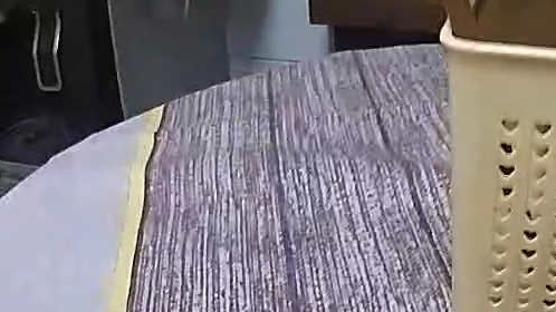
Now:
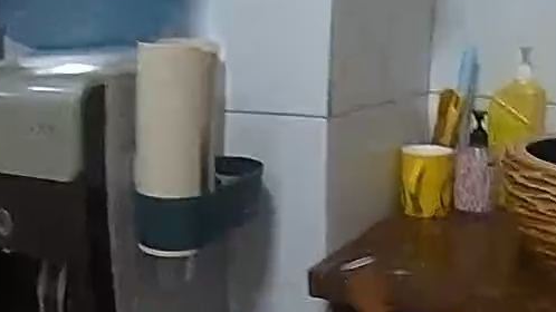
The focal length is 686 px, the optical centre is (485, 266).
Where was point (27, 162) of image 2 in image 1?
out of view
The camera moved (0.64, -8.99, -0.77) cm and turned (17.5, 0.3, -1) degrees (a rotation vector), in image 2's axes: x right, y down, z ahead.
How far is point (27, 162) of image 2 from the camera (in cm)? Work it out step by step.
In image 1: out of view, so can't triangulate
Estimated depth ≈ 62.6 cm
